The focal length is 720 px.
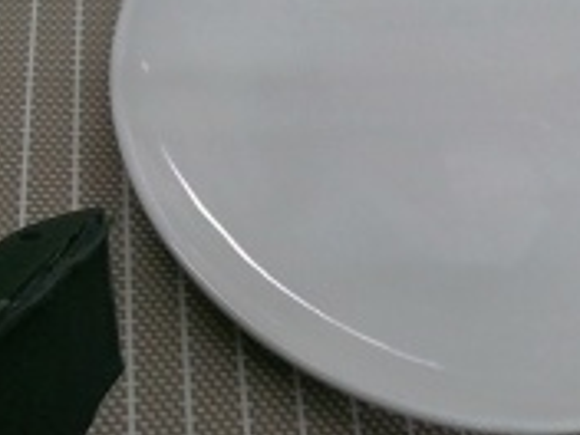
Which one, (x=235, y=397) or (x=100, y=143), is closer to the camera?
(x=235, y=397)

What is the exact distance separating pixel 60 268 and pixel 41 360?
1.0 centimetres

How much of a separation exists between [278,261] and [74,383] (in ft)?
0.321

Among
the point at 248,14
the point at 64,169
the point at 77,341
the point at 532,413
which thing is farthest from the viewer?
the point at 248,14

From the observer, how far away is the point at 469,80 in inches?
8.73

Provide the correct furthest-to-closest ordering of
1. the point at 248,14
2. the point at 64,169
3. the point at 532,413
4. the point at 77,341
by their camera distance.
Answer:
the point at 248,14, the point at 64,169, the point at 532,413, the point at 77,341

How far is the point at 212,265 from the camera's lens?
0.549 feet

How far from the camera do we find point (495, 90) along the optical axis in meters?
0.221

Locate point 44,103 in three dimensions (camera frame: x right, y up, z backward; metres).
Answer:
(-0.067, 0.032, -0.204)

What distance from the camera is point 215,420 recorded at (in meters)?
0.168

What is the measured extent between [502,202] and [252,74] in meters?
0.081

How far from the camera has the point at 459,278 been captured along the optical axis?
18.9 cm

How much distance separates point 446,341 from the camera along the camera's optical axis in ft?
0.565

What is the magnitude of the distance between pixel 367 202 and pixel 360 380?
0.188 ft

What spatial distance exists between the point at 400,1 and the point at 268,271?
11.3 cm

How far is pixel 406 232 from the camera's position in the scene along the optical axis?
0.638 feet

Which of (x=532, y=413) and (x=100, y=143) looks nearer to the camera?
(x=532, y=413)

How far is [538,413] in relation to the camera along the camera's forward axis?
0.156m

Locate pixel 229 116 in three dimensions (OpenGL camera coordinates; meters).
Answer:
(-0.016, 0.028, -0.199)

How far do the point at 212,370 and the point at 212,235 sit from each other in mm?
32

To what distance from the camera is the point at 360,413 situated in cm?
17.0

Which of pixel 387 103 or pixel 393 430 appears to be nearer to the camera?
pixel 393 430

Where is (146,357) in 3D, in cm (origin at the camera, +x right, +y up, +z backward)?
(-3.3, -3.3, -17.3)
